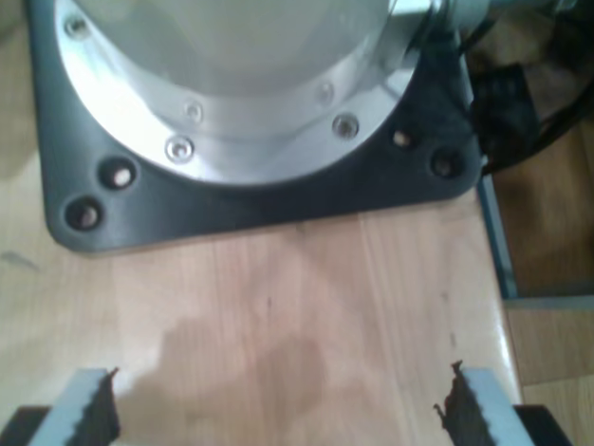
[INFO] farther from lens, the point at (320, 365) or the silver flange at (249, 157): the point at (320, 365)
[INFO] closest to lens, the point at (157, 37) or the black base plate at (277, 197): the point at (157, 37)
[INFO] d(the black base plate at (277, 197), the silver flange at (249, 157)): 2.0cm
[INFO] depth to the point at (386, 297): 19.7cm
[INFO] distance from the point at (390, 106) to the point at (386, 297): 6.4cm
